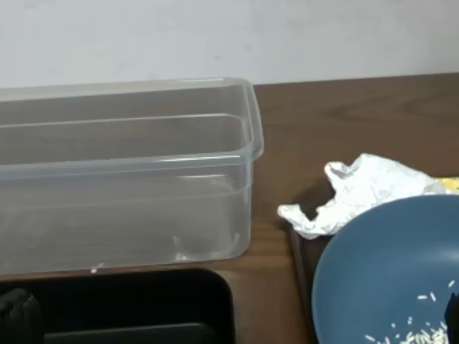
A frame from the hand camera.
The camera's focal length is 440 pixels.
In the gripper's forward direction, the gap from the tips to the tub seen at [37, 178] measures 17 cm.
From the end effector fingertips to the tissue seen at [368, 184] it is 29 cm.
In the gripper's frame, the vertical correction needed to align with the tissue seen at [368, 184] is 11 cm down.
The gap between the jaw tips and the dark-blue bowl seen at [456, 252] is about 26 cm.
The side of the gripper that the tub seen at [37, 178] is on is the left.
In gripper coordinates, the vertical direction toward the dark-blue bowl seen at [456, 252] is down.
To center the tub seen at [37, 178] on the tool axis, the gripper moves 13 cm left and 6 cm down.
